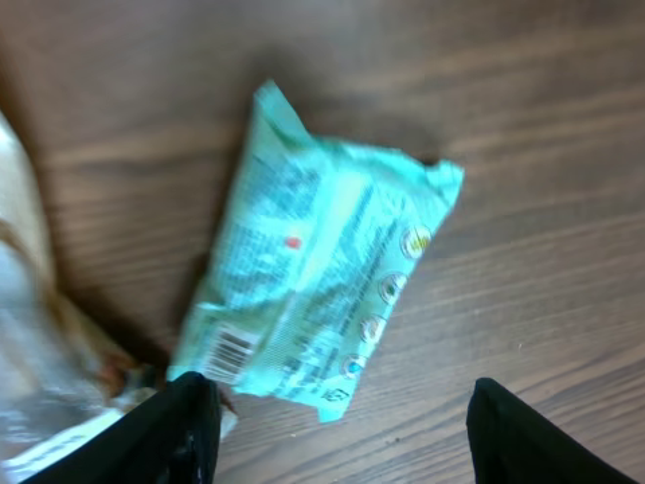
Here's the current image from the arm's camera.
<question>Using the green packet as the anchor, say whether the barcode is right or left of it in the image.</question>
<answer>left</answer>
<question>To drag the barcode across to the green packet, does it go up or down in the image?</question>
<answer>up</answer>
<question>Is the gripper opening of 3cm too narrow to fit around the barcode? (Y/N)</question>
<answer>N</answer>
